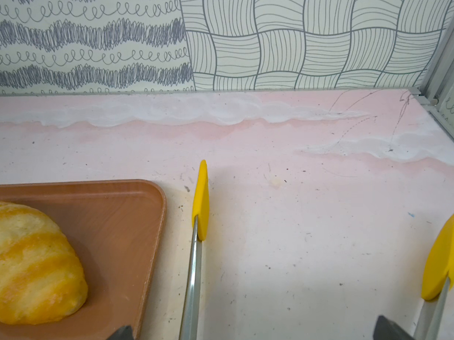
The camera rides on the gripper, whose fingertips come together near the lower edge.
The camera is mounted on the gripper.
For the next grasp on the striped croissant loaf, shift left or shift right? left
Distance the end effector must still advance to draw level with the striped croissant loaf? Answer in cm. Say it as you would aloud. five centimetres
